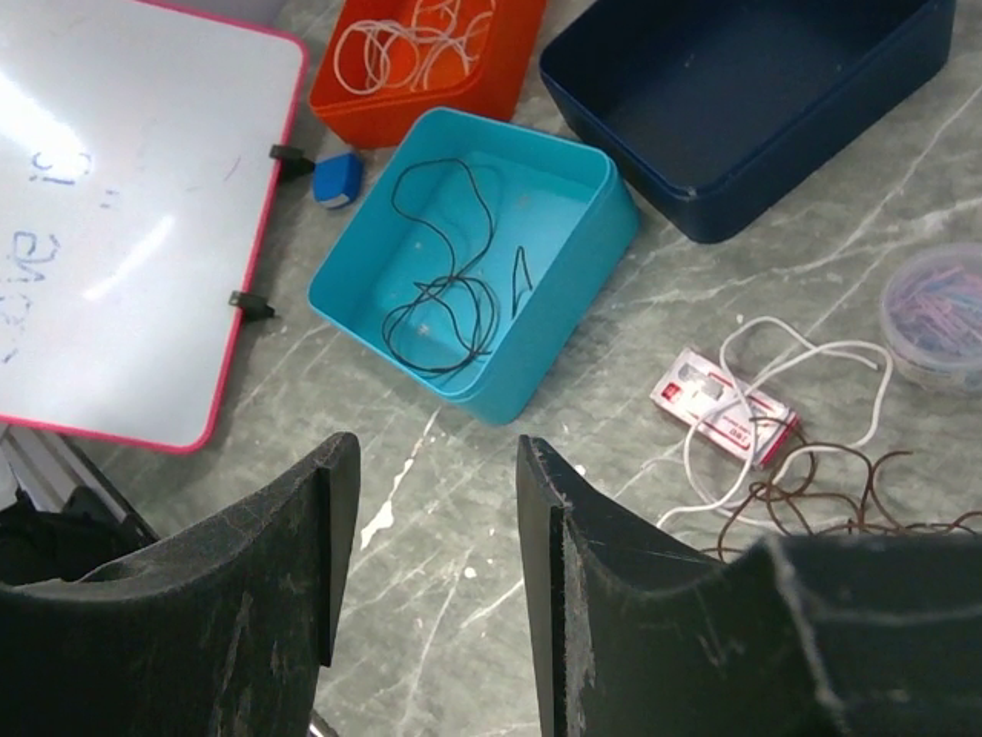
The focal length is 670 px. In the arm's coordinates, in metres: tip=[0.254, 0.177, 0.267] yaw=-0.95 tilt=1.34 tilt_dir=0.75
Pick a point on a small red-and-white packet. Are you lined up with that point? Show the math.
Small red-and-white packet: pixel (692, 390)
Spot straight below the gripper: (686, 581)
Error right in the image ≈ 0.021 m
Error up in the image ≈ 0.101 m
Image right, in the arm's axes = (cos(yaw), sin(yaw)) = (cos(-0.95), sin(-0.95)) = (0.582, -0.813)
Image up, in the arm's axes = (-sin(yaw), cos(yaw)) = (0.813, 0.582)
Move = error right × image right + error up × image up = 0.021 × (0.582, -0.813) + 0.101 × (0.813, 0.582) = (0.094, 0.042) m
Goal = tip + move = (0.254, 0.177) + (0.094, 0.042) = (0.348, 0.219) m
Length of the move = √(0.094² + 0.042²) = 0.103 m
Lined up (within 0.02 m)? 0.103 ≥ 0.02, so no
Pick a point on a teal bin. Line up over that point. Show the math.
Teal bin: pixel (490, 234)
Spot straight below the gripper: (686, 581)
Error right in the image ≈ -0.109 m
Error up in the image ≈ 0.258 m
Image right, in the arm's axes = (cos(yaw), sin(yaw)) = (cos(-0.95), sin(-0.95)) = (0.582, -0.813)
Image up, in the arm's axes = (-sin(yaw), cos(yaw)) = (0.813, 0.582)
Move = error right × image right + error up × image up = -0.109 × (0.582, -0.813) + 0.258 × (0.813, 0.582) = (0.146, 0.239) m
Goal = tip + move = (0.254, 0.177) + (0.146, 0.239) = (0.400, 0.416) m
Length of the move = √(0.146² + 0.239²) = 0.280 m
Lined up already (within 0.02 m)? 0.280 ≥ 0.02, so no
